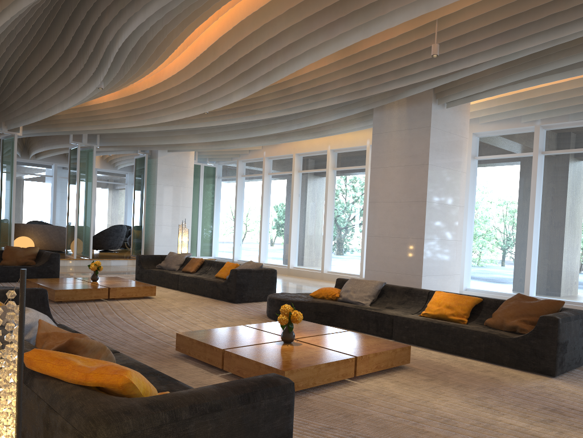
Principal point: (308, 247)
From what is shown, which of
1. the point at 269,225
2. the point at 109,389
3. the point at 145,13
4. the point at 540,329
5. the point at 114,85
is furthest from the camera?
the point at 269,225

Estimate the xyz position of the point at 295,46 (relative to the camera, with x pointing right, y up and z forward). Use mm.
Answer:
(-176, 2678, 6714)

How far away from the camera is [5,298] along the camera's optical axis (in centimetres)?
462

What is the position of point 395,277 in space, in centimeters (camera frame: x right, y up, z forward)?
(153, -51, 889)

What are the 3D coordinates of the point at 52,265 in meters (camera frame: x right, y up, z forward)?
(-5.17, -0.35, 10.18)

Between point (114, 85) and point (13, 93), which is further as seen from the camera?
point (13, 93)

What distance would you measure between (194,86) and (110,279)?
12.5 feet

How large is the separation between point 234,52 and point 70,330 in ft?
16.4

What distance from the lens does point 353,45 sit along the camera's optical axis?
7.44 m

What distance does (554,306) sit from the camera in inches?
209

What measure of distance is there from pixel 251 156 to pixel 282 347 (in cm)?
1218

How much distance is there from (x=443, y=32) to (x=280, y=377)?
18.2 ft

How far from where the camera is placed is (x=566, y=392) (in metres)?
4.31

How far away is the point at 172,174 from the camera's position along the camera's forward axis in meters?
15.7

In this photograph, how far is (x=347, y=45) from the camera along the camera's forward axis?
604cm

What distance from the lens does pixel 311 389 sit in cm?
401

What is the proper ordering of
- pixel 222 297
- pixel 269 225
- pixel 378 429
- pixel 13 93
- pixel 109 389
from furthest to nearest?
1. pixel 269 225
2. pixel 13 93
3. pixel 222 297
4. pixel 378 429
5. pixel 109 389

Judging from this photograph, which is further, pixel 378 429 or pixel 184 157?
pixel 184 157

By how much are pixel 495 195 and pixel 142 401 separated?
971cm

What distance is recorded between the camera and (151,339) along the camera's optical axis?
18.0ft

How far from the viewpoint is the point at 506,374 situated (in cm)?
476

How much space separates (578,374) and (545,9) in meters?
3.78
